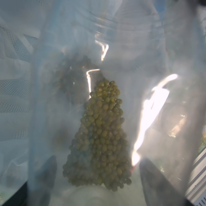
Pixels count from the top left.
**From the camera, how far is pixel (204, 42)?**
417 mm

**Distance from camera to pixel (187, 192): does it exceed 200 mm? (Y/N)**
Y

**Pixel (181, 169) is how far from the camera?**
403 mm

**Can you tell how far pixel (194, 192) is from the camera?**
416 mm

**Not the pixel distance, the real one: how far is pixel (187, 192) from pixel (181, 169)?**
78 mm

**Estimate the camera's range to pixel (168, 179).**
383 mm

**How far does the camera sit from pixel (194, 59)?**
408 mm

**Estimate the camera's range to pixel (204, 55).**
418 mm

